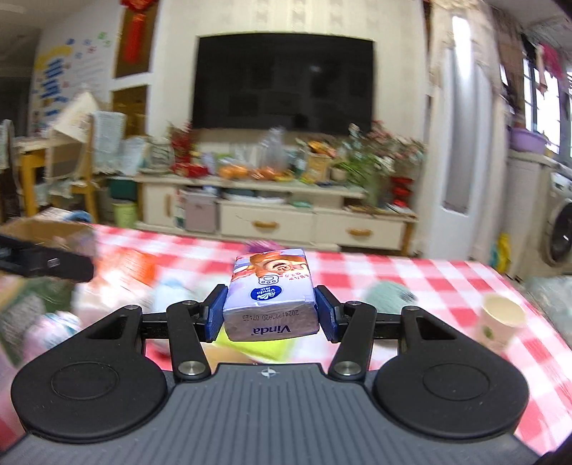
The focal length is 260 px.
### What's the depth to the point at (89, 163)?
135.3 centimetres.

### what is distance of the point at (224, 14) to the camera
Roughly 138.5 centimetres.

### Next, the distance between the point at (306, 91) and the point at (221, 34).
I'd say 69.9 centimetres.

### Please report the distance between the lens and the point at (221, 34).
Roughly 138.9 centimetres.

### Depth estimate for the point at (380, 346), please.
It's roughly 27.7 centimetres from the lens.

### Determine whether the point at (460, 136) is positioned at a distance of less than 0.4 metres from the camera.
No.

